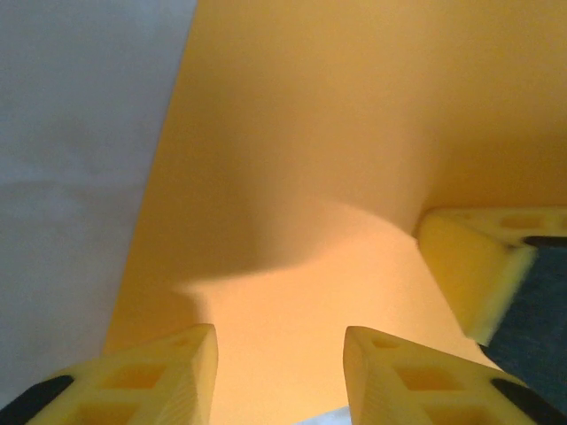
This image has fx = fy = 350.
Can you tell how far the spot at (103, 374) is from the camera? Use a full sentence.
The distance from the camera to the spot at (103, 374) is 66 mm.

The spot at (319, 352) nearer to the lens than the spot at (443, 23)?
no

What depth would a depth sensor at the camera report for the spot at (547, 328)? Use a full sentence.
The camera sees the spot at (547, 328) at a depth of 83 mm.

Tell me the distance from the camera to the spot at (516, 190). Use a full sentence.
Looking through the camera, the spot at (516, 190) is about 137 mm away.

